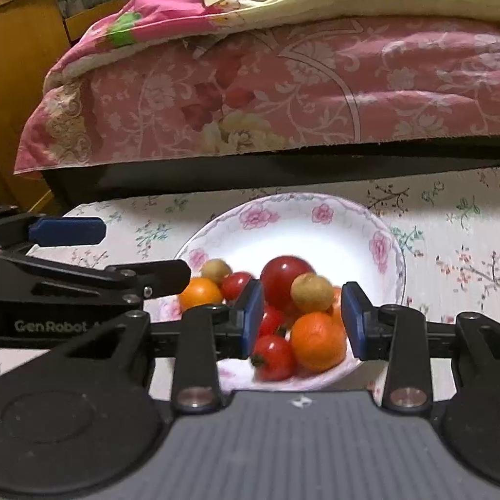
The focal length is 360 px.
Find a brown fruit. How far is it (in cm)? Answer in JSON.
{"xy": [312, 292], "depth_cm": 21.6}
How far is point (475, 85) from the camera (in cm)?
26.3
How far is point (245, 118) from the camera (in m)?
0.334
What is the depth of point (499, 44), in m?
0.247
